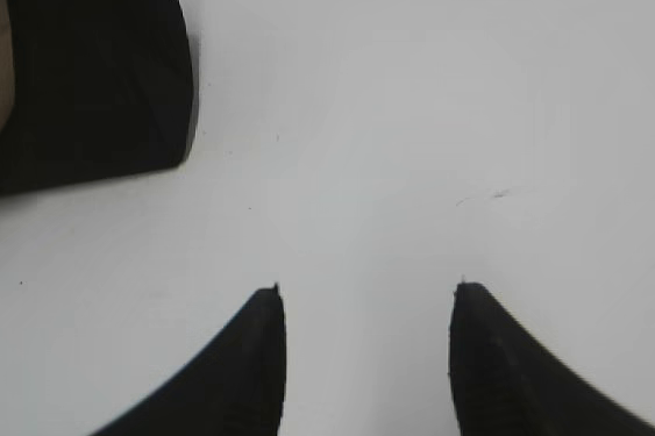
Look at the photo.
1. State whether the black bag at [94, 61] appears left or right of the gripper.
Left.
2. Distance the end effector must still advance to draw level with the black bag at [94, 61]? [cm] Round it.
26 cm.
